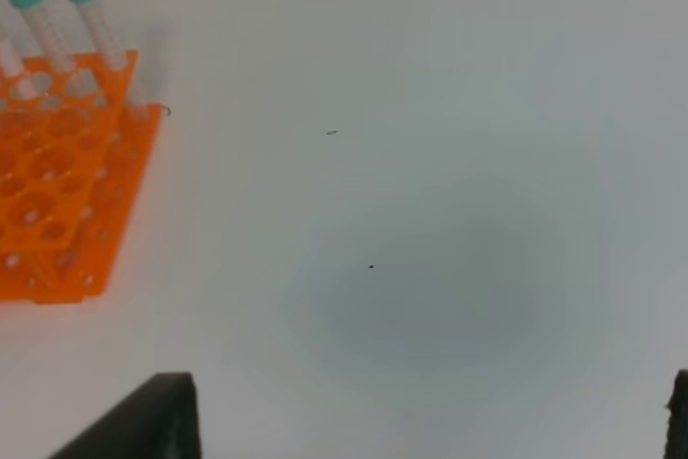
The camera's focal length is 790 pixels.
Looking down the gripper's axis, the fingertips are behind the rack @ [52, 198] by 333 mm.
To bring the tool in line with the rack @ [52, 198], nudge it left.
